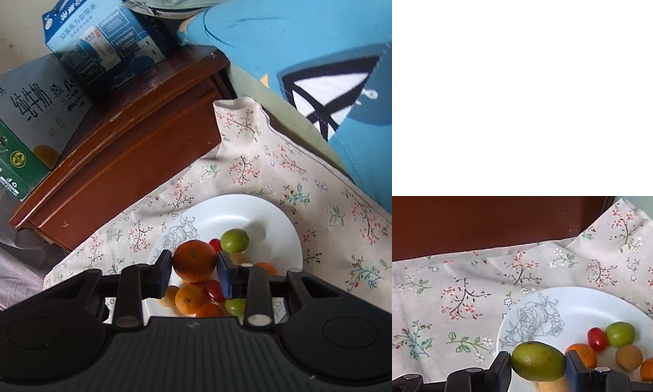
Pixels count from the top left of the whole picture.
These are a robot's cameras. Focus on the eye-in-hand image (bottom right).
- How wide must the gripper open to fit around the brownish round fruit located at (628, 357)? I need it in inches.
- roughly 1.1 in
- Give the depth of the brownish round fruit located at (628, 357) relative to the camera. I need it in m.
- Depth: 0.277 m.
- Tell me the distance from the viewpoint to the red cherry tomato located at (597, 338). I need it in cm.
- 29.5 cm.
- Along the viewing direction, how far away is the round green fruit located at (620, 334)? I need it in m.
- Looks like 0.294 m.
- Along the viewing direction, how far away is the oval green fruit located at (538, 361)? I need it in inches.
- Depth: 5.5 in.
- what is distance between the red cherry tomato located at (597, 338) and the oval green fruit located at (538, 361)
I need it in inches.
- Roughly 6.6 in in a straight line.
